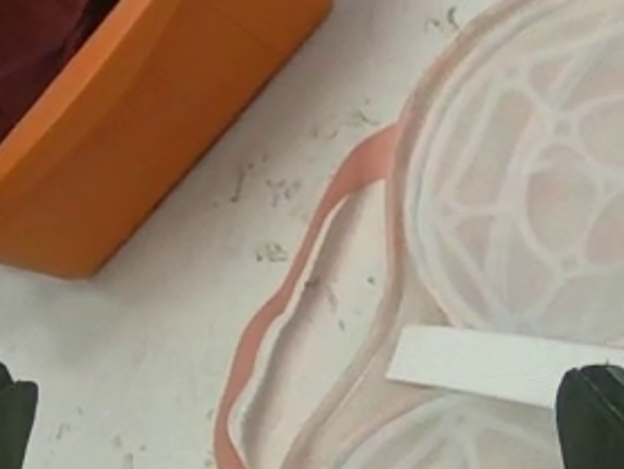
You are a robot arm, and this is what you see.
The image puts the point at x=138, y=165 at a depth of 0.49 metres.
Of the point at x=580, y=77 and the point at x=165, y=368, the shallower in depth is the point at x=580, y=77.
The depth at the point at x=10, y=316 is 0.59 metres.
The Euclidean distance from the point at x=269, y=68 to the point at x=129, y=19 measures 0.10 metres.
